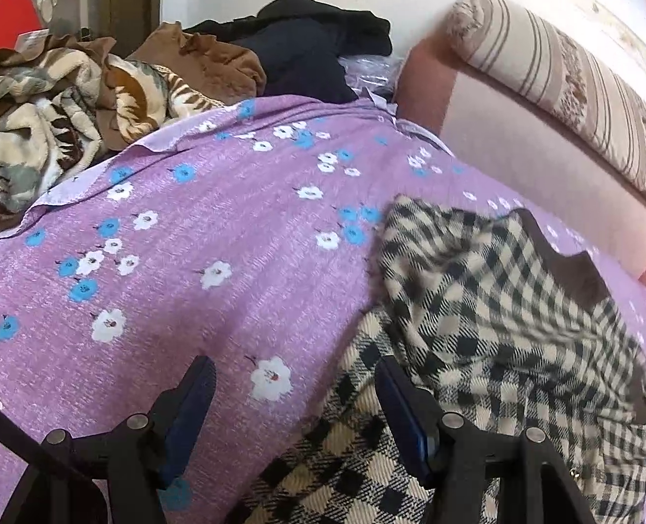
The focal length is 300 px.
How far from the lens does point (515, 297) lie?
21.7cm

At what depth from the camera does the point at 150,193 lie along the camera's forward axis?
0.25 meters

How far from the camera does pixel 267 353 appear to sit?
0.567ft

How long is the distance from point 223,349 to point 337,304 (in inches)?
3.32

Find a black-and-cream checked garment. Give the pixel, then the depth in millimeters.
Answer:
(486, 347), 167 millimeters

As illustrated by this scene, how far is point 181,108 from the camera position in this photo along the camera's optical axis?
321 millimetres

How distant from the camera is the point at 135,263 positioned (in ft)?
0.64

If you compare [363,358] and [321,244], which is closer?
[363,358]

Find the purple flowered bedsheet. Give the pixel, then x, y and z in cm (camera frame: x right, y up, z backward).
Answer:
(182, 269), at (-10.0, -0.4, -20.0)

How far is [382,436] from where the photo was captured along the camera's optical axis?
5.69 inches

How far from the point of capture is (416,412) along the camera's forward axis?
0.257ft

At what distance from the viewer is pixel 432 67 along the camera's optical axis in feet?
1.54

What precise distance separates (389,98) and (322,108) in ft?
0.68

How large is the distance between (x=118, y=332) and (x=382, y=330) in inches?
6.70

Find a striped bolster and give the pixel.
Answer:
[583,88]

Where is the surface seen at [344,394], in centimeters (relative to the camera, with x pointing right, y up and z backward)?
(1.3, -7.2, -15.3)

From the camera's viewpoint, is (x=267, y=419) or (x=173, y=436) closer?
(x=173, y=436)

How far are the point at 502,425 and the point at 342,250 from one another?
18.4 cm

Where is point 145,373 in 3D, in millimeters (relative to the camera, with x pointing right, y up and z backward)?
(-101, -63, -143)

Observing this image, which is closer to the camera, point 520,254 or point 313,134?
point 520,254

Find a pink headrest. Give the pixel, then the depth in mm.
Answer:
(519, 151), 461 mm
